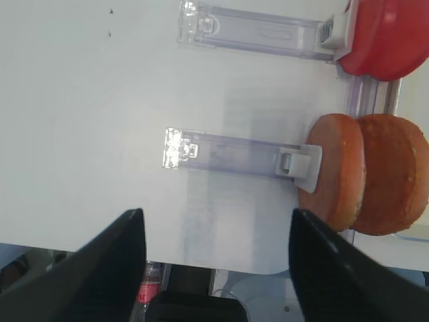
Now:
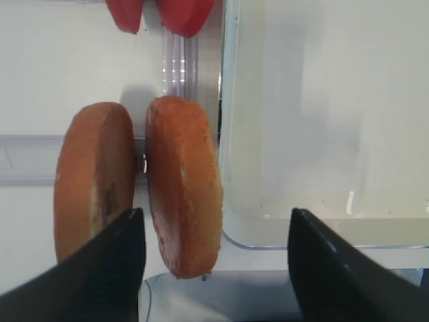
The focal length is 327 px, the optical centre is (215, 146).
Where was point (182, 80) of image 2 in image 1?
[357, 110]
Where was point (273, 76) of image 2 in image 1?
[418, 115]
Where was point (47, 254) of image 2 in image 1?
[238, 228]
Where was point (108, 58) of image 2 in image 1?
[310, 93]
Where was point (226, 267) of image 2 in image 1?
hidden
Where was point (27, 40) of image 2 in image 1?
[261, 77]
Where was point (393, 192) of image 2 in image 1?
out of view
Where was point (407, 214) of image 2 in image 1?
out of view
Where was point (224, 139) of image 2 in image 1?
hidden
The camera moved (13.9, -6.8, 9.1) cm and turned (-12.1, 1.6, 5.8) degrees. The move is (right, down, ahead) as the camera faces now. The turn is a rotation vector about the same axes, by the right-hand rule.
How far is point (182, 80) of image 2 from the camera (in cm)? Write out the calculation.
Same point in image 1: (357, 110)
Lens distortion: small
Without the rotation = (357, 110) rotated by (12.1, -1.6, -5.8) degrees = (345, 24)
Parallax in x = 345 - 182 = 163 px
Pixels from centre = 345 - 215 = 130 px
Depth = (focal length · move right - pixels from centre · move ahead) / parallax = (327 · 13.9 - 130 · 9.1) / 163 = (4545.3 - 1183) / 163 = 3362.3 / 163 = 20.6 cm
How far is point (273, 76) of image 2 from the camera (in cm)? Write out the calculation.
Same point in image 1: (418, 115)
Lens distortion: small
Without the rotation = (418, 115) rotated by (12.1, -1.6, -5.8) degrees = (407, 23)
Parallax in x = 407 - 273 = 134 px
Pixels from centre = 407 - 215 = 192 px
Depth = (focal length · move right - pixels from centre · move ahead) / parallax = (327 · 13.9 - 192 · 9.1) / 134 = (4545.3 - 1747.2) / 134 = 2798.1 / 134 = 20.9 cm
